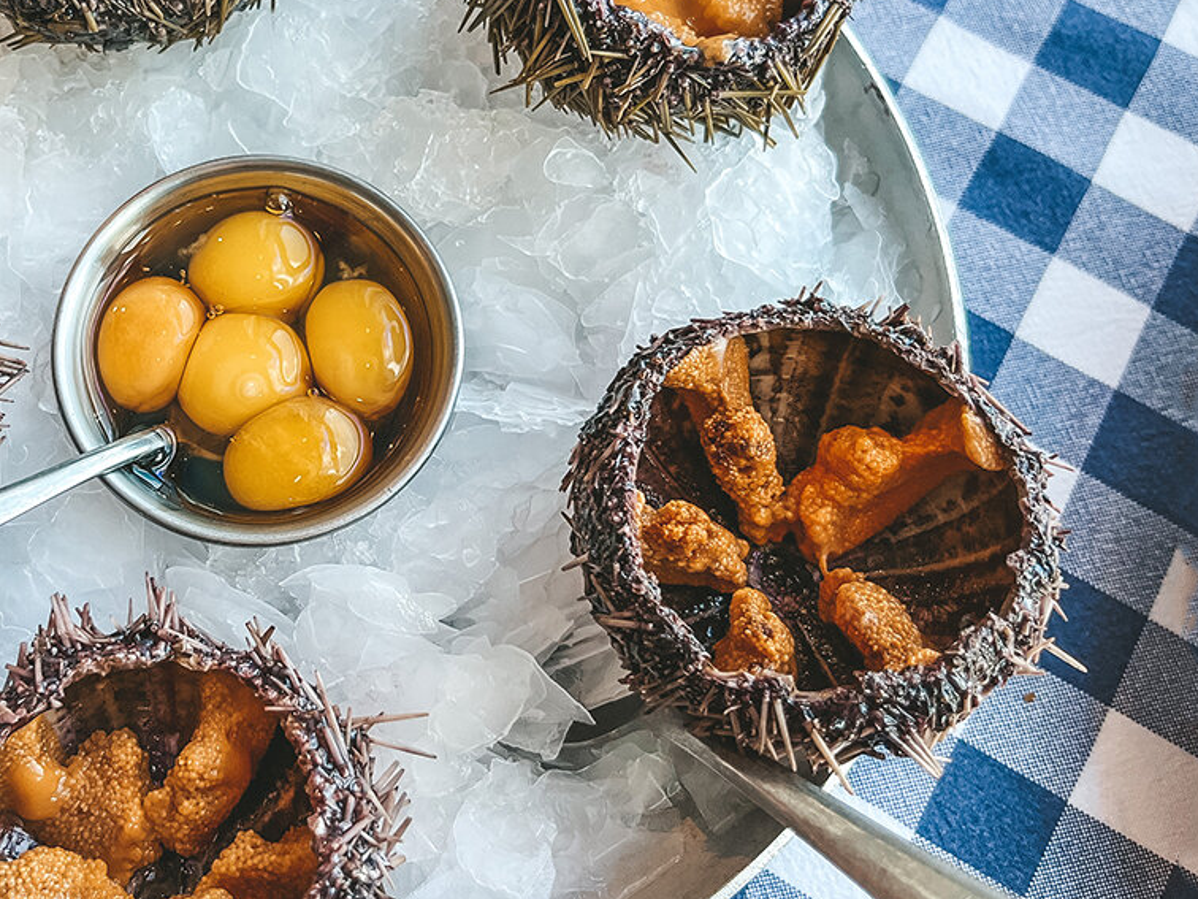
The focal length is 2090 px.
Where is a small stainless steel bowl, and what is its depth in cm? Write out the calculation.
Pixel: (189, 219)
Edges: (64, 289), (460, 379)
Span in pixels = sqrt((460 - 64)**2 + (379 - 289)**2) = 406 px
True span ~ 7.5 cm
Depth = focal length * true span / span in pixels = 2090 * 7.5 / 406 = 38.6 cm
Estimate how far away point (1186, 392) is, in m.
0.424
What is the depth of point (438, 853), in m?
0.369
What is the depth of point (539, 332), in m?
0.393
